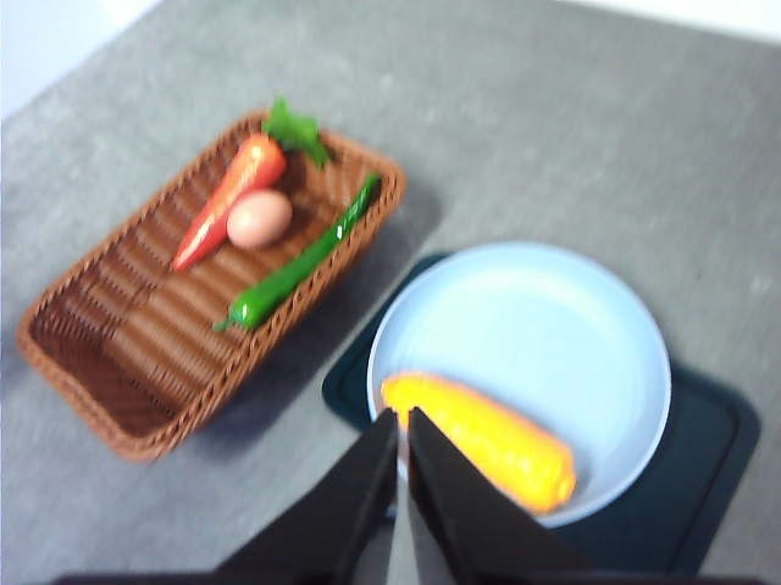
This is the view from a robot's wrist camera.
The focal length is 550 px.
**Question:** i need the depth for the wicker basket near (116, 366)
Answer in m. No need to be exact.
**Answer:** Somewhere near 0.46 metres.

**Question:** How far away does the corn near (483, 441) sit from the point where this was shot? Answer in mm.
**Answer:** The camera is 336 millimetres from the corn near (483, 441).

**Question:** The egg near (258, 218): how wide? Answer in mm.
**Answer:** roughly 60 millimetres

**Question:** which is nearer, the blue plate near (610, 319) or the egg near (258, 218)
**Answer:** It looks like the blue plate is nearer.

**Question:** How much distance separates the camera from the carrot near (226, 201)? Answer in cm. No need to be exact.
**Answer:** About 49 centimetres.

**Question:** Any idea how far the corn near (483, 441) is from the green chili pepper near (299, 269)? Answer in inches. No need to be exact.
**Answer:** About 8 inches apart.

